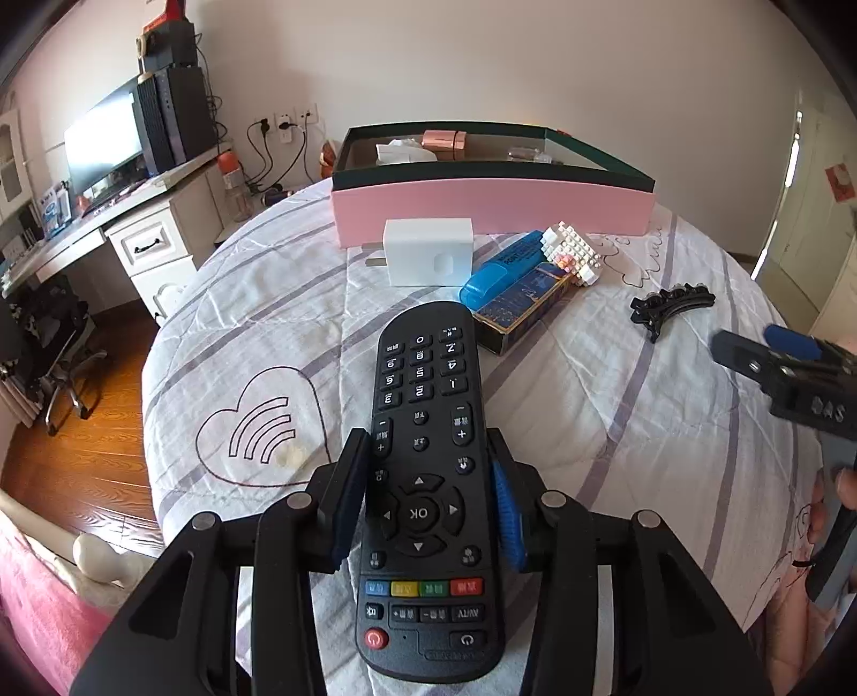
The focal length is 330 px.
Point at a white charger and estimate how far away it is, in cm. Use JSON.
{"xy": [429, 252], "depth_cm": 17.4}
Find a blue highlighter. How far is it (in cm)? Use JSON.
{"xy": [501, 268], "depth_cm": 17.9}
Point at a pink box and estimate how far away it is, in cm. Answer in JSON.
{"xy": [493, 206], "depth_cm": 22.3}
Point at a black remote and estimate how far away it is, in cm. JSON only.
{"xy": [423, 375], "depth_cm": 12.3}
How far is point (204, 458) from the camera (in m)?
0.12
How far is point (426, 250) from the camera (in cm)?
17.3
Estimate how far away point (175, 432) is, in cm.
12.2
